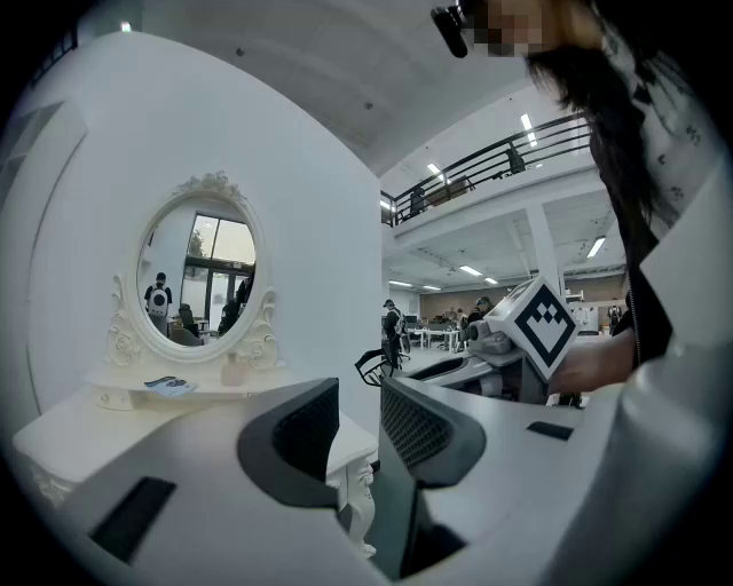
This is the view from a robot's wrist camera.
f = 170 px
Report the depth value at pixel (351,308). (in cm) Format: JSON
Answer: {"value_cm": 88.5}
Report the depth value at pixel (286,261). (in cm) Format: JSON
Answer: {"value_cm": 69.0}
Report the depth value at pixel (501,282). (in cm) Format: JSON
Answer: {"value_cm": 473.7}
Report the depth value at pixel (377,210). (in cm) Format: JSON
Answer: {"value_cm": 107.9}
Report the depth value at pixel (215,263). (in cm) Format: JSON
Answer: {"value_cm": 52.7}
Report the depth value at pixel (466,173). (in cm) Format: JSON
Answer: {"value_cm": 258.3}
